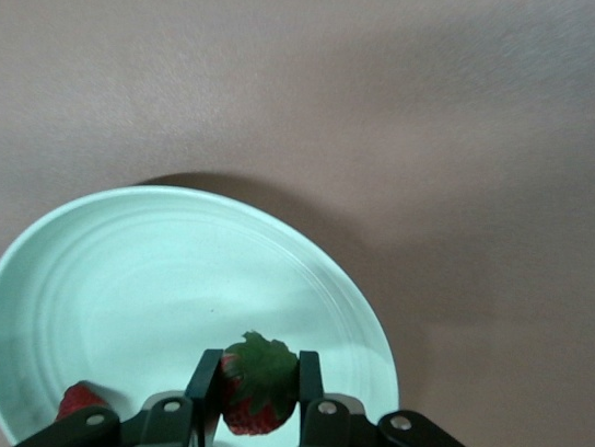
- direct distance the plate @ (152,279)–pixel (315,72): 12 centimetres.
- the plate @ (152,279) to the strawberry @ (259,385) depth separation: 6 centimetres.
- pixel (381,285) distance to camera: 19 centimetres.
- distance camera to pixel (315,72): 17 centimetres.
